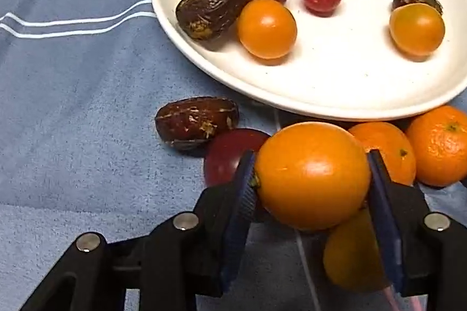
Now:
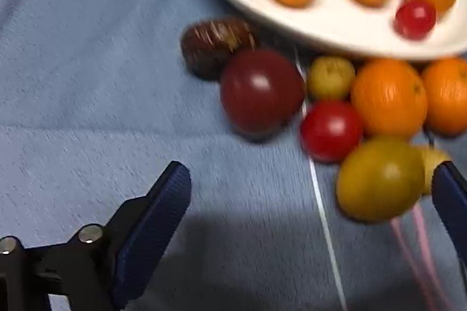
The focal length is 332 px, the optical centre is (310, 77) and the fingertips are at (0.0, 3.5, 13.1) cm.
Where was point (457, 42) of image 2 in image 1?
[445, 89]
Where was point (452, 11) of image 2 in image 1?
[440, 48]
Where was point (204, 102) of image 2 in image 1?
[185, 178]
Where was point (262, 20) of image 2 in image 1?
[237, 89]
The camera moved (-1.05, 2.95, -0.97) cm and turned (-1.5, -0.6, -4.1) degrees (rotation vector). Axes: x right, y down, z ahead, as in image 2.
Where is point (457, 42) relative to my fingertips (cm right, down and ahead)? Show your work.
Match in image 1: (445, 89)
Lens distortion: too large to triangulate
Estimated depth ≈ 21.1 cm
Right of the camera ≈ 10.0 cm
Down from the camera ≈ -2.4 cm
Offset = (right, down, depth) − fingertips = (10.0, -2.4, 21.1) − (0.0, 3.5, 13.1) = (10.0, -5.9, 8.0) cm
Would closing now pinch that exact spot? no
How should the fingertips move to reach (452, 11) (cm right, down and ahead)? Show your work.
Match in image 1: (440, 48)
Lens distortion: too large to triangulate
Estimated depth ≈ 25.7 cm
Right of the camera ≈ 11.9 cm
Down from the camera ≈ -5.6 cm
Offset = (right, down, depth) − fingertips = (11.9, -5.6, 25.7) − (0.0, 3.5, 13.1) = (11.9, -9.1, 12.6) cm
Would closing now pinch that exact spot? no
